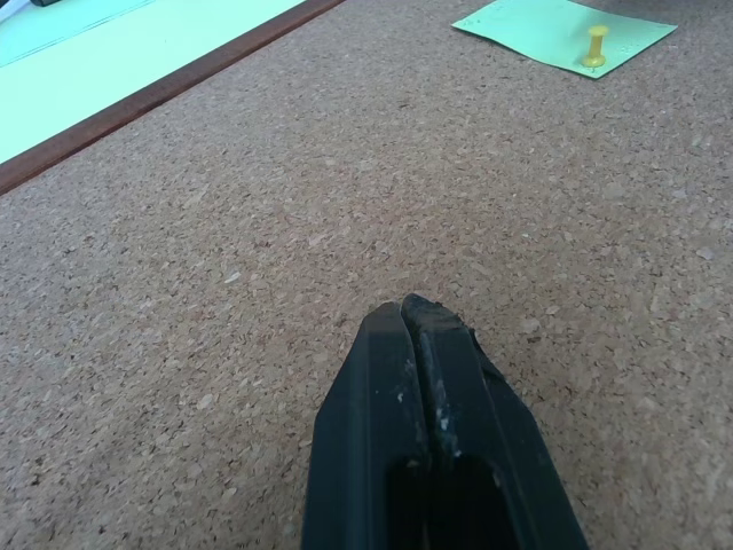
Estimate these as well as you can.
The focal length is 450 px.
Looking at this photo, is the surface at (726,229) or the yellowish pushpin @ (594,44) farther from where the picture was taken?
The yellowish pushpin @ (594,44) lies farther out.

Give me the range from the camera to the surface at (578,226). (Unit: centimeters)
The surface at (578,226) sits about 11.9 centimetres away.

what is distance of the surface at (552,99) to the camera
(Unit: centimeters)
Depth: 15.8 centimetres.

Estimate depth: the surface at (501,203). (Unit: centimeters)
12.9 centimetres, roughly.

What is the depth value of the surface at (141,284) (centimeters)?
It's 12.7 centimetres away.

How far from the camera would you say the surface at (504,167) is (centimeters)?
Close to 13.8 centimetres.

Is the surface at (653,91) less than 40 centimetres from the camera?
yes

